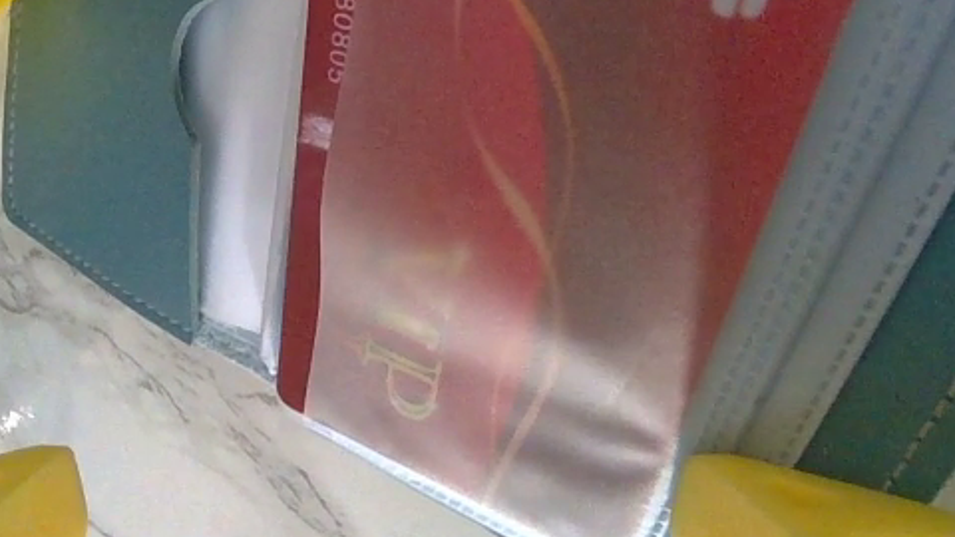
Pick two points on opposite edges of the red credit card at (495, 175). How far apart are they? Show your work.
Physical size ~ 5.4 cm
Opposite edges: (299, 148), (766, 214)
Size in pixels = sqrt((766 - 299)**2 + (214 - 148)**2) = 472 px
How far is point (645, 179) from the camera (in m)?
0.08
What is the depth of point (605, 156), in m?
0.08
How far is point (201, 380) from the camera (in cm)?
15.3
